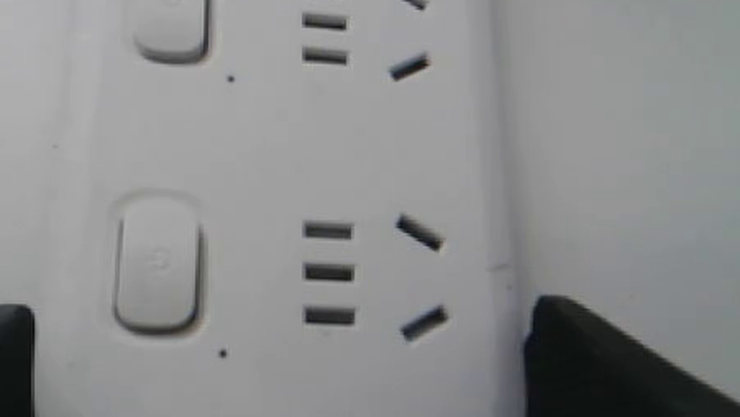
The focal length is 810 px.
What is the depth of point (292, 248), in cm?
12.0
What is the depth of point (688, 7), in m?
0.183
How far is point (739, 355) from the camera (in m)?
0.158
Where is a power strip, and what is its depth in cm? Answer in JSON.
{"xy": [278, 316], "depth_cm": 11.6}
